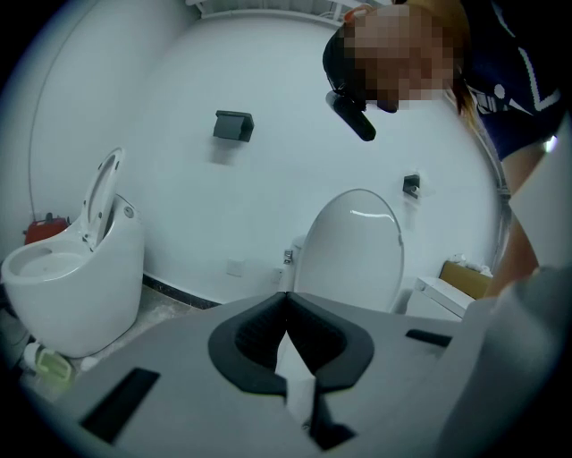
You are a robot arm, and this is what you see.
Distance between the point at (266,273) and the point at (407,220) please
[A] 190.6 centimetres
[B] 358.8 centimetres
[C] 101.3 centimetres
[C]
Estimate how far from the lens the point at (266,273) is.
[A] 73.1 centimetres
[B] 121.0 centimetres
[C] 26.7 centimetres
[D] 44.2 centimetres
[A]
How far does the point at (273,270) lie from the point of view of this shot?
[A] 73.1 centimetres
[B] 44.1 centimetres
[A]
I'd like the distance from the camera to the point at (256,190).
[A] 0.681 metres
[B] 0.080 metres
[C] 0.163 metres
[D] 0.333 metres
[A]
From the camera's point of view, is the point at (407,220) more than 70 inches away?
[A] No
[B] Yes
[A]
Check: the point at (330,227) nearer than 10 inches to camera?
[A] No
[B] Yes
[A]
